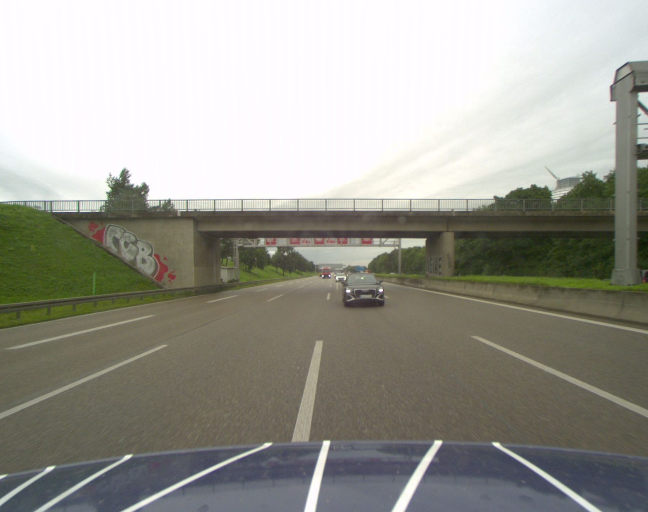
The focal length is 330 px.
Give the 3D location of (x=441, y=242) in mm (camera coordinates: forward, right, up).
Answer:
(29176, 10448, 1103)

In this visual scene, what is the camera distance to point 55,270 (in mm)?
21770

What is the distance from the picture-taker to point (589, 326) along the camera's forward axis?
8.63 meters

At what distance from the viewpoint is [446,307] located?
13.8 meters

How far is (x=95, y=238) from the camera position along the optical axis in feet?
94.9

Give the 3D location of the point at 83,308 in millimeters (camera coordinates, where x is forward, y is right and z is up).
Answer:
(16073, -11663, -2608)

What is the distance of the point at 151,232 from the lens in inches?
1137

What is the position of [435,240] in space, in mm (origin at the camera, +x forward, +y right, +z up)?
(30963, 10511, 1395)

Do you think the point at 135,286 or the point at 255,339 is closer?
the point at 255,339

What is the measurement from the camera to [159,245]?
28756mm

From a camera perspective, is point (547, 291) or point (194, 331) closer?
point (194, 331)

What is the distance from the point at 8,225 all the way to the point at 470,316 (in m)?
29.6

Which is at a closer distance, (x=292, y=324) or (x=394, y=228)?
(x=292, y=324)

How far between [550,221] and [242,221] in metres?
26.8

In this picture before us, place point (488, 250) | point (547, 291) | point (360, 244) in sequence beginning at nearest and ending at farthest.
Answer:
1. point (547, 291)
2. point (360, 244)
3. point (488, 250)

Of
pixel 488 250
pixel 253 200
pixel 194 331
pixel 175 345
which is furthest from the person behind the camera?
pixel 488 250

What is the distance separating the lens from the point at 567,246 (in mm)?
54733

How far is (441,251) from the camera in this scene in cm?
2911

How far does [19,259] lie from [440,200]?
30.1 m

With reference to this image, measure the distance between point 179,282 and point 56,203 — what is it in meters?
12.6

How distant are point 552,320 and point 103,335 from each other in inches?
526

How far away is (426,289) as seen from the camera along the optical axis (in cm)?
2626

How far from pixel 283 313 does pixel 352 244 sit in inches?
1374
